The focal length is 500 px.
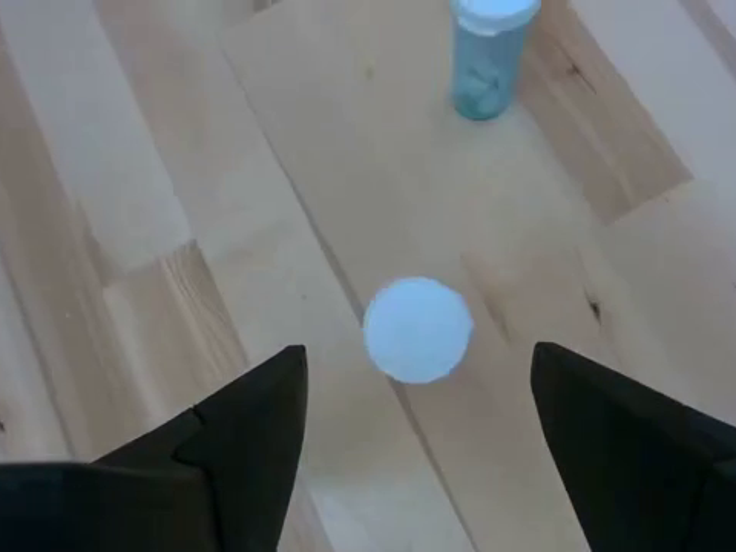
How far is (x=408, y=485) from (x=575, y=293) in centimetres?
9.0

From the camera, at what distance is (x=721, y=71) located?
0.609 ft

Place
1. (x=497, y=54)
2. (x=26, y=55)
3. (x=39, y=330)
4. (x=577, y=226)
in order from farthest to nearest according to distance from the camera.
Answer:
(x=26, y=55) > (x=39, y=330) > (x=577, y=226) > (x=497, y=54)

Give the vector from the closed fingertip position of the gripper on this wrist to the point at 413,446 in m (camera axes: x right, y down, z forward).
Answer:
(0.005, 0.040, 0.065)

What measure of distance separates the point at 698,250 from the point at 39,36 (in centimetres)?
29.5

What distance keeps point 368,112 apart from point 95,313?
13.7 centimetres

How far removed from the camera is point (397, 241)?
190 millimetres

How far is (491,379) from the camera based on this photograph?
0.17m

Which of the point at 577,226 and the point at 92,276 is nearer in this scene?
the point at 577,226

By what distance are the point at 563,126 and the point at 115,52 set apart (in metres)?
0.20

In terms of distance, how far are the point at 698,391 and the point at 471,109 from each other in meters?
0.13

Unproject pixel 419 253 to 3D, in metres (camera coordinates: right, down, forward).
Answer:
(0.019, -0.008, 0.188)

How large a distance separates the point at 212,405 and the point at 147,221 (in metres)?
0.15

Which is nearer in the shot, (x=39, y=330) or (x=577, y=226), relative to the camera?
(x=577, y=226)

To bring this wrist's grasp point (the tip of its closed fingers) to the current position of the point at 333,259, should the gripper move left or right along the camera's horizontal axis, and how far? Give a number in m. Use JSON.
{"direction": "left", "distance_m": 0.025}

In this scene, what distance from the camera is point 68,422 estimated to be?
0.635 ft

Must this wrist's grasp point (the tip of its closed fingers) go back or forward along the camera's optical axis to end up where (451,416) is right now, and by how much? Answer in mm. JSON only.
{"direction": "forward", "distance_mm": 66}

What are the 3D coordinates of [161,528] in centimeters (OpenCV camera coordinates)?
(-2.0, 2.5, 4.9)

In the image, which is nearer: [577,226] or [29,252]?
[577,226]

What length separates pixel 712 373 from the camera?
16.6 centimetres

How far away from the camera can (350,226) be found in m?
0.19

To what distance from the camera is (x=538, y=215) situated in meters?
0.18

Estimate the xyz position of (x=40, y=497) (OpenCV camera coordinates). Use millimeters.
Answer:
(-24, 16, 36)

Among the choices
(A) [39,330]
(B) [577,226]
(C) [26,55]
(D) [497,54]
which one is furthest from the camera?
(C) [26,55]

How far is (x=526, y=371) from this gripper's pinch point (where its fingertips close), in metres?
0.08

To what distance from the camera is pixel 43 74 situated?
22.7 cm

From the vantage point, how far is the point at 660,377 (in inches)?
6.62
